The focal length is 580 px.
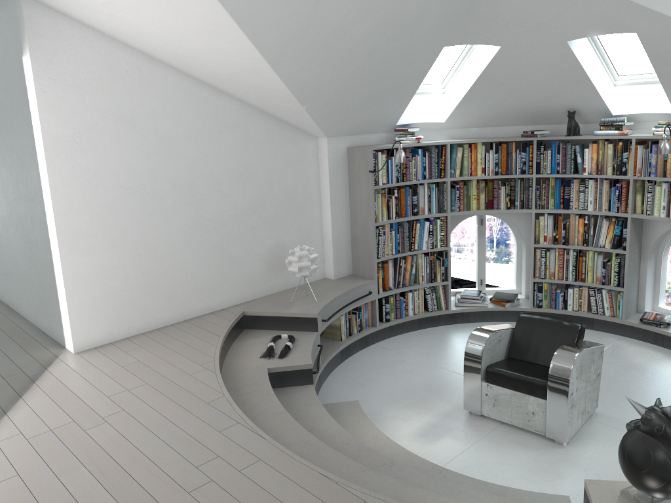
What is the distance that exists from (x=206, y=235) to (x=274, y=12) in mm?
2208

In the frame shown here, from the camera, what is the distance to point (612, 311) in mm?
6077

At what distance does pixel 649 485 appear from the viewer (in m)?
2.55

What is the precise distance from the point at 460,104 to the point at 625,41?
14028 mm

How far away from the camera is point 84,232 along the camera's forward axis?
4.40 m

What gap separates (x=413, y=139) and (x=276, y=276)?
2.01 meters

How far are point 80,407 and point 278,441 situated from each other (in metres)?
1.27

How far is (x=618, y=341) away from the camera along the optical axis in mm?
5894

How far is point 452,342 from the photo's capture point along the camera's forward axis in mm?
6060

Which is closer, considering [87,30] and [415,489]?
[415,489]

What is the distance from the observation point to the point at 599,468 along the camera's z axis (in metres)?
3.88

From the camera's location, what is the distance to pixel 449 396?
4.94 m

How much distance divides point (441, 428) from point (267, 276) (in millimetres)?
2185

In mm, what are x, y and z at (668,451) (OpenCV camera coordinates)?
(1444, 945, 2523)

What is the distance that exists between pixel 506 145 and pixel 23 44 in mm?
4563

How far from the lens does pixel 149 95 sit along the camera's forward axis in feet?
15.2

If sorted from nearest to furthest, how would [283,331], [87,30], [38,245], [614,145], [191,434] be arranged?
[191,434]
[87,30]
[38,245]
[283,331]
[614,145]

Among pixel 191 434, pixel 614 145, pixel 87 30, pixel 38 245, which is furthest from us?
pixel 614 145

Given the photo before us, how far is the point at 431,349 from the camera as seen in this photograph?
592 cm

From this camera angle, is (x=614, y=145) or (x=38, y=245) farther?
(x=614, y=145)

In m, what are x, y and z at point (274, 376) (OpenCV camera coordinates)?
(-0.47, 1.09, 4.46)

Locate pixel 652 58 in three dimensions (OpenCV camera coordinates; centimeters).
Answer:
(266, -147, 486)

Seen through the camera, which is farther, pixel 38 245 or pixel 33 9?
pixel 38 245
